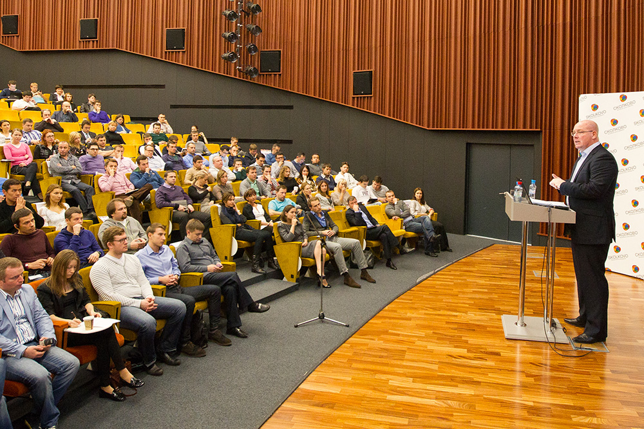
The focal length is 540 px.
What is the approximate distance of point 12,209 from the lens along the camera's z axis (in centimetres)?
384

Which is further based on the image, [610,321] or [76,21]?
[76,21]

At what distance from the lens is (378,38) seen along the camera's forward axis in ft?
27.7

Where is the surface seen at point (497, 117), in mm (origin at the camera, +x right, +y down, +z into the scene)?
(2436, -1350, 7527)

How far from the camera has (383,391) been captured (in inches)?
113

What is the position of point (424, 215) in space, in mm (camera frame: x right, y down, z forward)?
(1294, 8, 6875)

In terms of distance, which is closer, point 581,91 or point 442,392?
point 442,392

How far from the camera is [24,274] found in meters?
3.18

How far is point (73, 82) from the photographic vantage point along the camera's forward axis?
33.7 feet

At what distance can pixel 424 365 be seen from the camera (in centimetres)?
320

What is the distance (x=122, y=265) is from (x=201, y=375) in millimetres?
810

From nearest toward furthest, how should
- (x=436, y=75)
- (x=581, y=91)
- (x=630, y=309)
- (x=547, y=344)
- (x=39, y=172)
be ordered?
1. (x=547, y=344)
2. (x=630, y=309)
3. (x=39, y=172)
4. (x=581, y=91)
5. (x=436, y=75)

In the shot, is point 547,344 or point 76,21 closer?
point 547,344

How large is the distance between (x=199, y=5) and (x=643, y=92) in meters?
7.23

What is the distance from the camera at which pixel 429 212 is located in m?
6.97

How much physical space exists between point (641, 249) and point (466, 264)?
1.71 m

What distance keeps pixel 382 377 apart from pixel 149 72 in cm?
850

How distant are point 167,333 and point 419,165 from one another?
5.79 meters

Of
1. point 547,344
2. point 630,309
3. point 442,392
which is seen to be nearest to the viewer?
point 442,392

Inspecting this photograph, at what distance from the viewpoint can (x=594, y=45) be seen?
6.66 meters

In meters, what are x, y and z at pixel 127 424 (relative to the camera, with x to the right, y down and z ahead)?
(-0.89, 0.96, 2.48)

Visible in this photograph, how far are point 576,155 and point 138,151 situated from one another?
18.3ft

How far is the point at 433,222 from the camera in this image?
22.0ft
